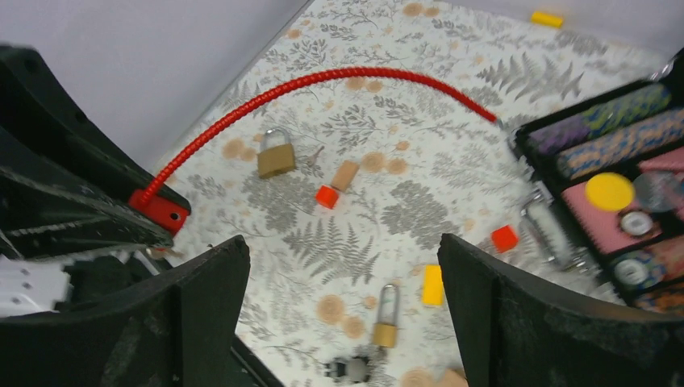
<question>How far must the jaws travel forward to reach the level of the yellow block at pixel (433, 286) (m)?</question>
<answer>0.119 meters in the pointing direction.</answer>
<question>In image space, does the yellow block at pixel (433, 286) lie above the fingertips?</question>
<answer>No.</answer>
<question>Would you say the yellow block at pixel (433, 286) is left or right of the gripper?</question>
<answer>Right, I think.</answer>
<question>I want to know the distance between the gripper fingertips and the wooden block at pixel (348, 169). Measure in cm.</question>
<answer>It measures 41.7 centimeters.</answer>
